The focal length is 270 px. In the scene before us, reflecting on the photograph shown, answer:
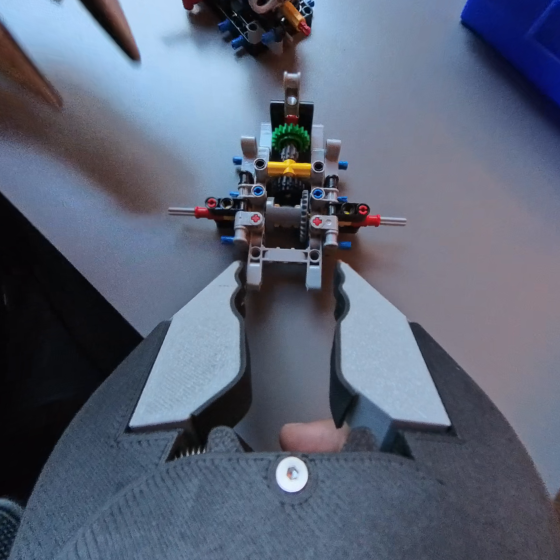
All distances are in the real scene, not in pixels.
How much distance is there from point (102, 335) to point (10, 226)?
4.83 inches

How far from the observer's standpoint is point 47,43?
19.8 centimetres

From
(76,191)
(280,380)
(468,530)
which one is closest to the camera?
(468,530)

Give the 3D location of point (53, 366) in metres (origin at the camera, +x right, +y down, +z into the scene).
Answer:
(-0.190, 0.074, 0.232)

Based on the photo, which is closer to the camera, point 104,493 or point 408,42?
point 104,493

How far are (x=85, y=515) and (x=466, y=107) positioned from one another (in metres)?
0.277

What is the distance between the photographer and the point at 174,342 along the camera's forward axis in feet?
0.278

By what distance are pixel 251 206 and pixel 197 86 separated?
0.108 metres

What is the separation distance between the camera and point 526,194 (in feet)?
0.579

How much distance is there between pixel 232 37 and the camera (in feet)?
0.666

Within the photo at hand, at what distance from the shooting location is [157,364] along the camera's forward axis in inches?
3.04

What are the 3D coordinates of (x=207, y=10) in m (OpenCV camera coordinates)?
(-0.053, -0.197, 0.208)

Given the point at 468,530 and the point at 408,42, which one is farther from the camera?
the point at 408,42

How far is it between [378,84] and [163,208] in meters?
0.174

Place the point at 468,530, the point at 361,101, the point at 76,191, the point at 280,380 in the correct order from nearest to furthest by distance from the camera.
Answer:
the point at 468,530 < the point at 280,380 < the point at 76,191 < the point at 361,101

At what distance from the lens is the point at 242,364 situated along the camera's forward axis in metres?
0.076

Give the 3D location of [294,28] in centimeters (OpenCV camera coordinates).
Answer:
(1.0, -16.9, 18.7)

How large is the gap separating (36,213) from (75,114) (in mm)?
72

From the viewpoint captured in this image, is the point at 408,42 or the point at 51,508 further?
the point at 408,42

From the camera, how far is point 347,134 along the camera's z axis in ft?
0.610

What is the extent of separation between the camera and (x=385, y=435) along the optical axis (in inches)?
2.42

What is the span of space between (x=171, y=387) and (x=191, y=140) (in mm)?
166

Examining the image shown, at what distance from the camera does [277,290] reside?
0.521ft
